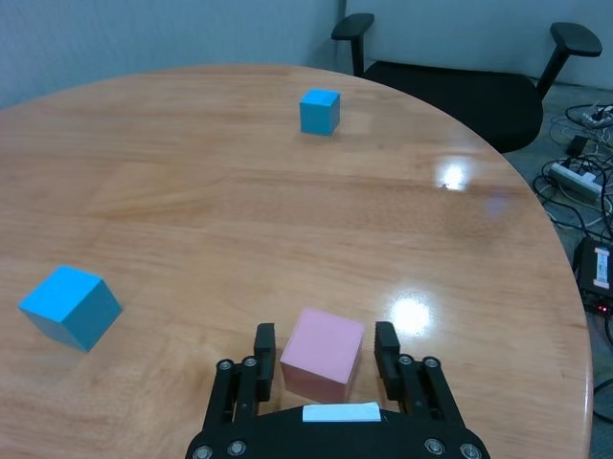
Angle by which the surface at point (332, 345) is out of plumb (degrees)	89°
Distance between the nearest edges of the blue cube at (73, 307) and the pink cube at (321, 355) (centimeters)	11 centimeters
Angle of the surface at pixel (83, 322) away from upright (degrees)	0°
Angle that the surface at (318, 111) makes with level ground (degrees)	90°
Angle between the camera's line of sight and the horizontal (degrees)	44°
